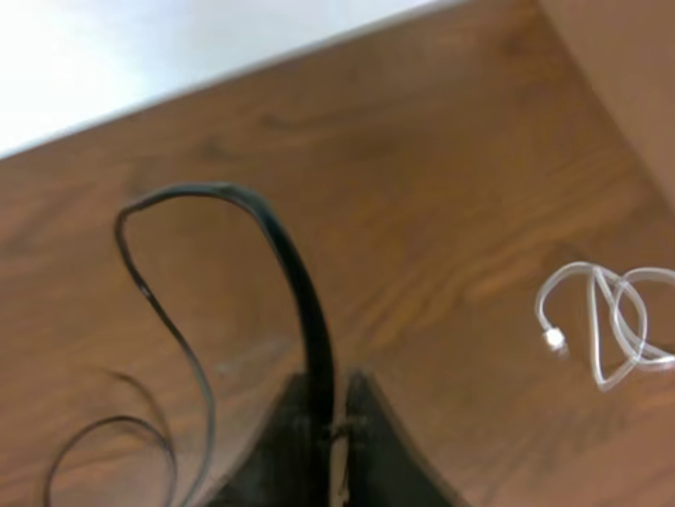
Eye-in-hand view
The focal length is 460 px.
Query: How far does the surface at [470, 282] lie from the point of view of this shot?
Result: 49.9 cm
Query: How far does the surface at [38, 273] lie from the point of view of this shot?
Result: 45.9 cm
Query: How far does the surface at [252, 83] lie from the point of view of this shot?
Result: 53.7 cm
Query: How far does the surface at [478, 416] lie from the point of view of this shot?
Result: 46.4 cm
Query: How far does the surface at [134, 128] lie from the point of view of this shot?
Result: 50.9 cm
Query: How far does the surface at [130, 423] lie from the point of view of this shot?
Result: 43.3 cm
